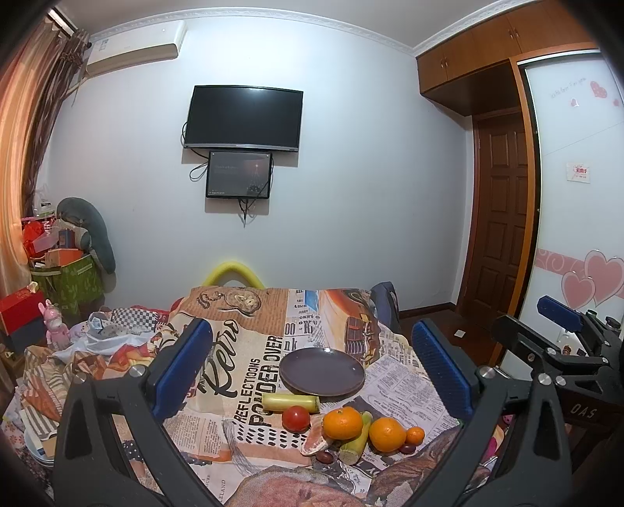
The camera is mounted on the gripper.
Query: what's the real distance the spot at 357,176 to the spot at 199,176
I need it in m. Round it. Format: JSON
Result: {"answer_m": 1.08}
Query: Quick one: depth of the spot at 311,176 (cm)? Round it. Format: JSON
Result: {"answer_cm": 155}
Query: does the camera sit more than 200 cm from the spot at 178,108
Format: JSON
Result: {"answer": false}
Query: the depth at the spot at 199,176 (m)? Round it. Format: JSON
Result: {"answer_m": 1.34}
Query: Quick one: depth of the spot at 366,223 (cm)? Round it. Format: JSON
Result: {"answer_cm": 173}
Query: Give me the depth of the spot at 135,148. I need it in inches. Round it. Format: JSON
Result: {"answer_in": 46}
